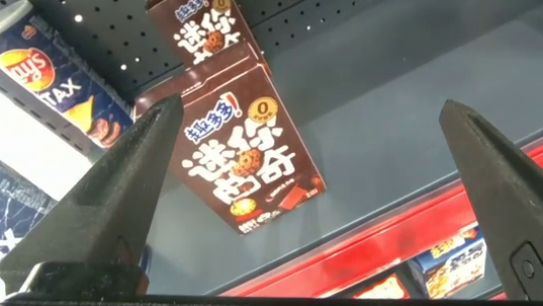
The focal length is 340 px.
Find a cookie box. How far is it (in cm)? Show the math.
Location: (250, 158)
Endpoints: (175, 173), (287, 114)
Span in pixels = √((287 − 175)² + (173 − 114)²) = 127 px
True span ≈ 9.1 cm
Depth = focal length × true span ÷ span in pixels = 340 × 9.1 ÷ 127 = 24.4 cm
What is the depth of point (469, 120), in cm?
10.6
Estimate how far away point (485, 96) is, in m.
0.32
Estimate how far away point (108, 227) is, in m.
0.07
